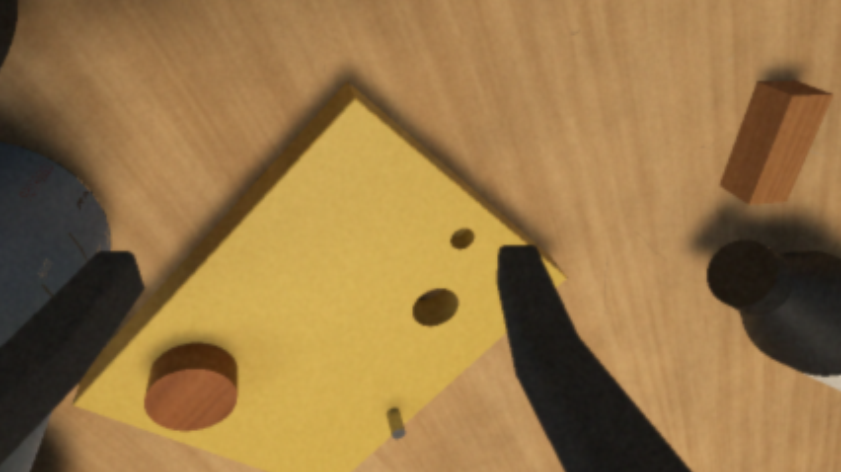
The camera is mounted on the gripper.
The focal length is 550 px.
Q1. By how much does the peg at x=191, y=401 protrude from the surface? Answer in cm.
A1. 1.3

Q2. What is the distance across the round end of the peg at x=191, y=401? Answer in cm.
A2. 3.1

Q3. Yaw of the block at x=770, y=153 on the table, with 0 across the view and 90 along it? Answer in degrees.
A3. 86

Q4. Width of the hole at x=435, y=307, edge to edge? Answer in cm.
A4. 1.9

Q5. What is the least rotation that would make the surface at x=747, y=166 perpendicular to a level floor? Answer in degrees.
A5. 0

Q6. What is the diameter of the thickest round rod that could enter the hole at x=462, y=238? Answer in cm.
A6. 1.0

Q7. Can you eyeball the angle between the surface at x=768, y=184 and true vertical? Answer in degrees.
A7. 89

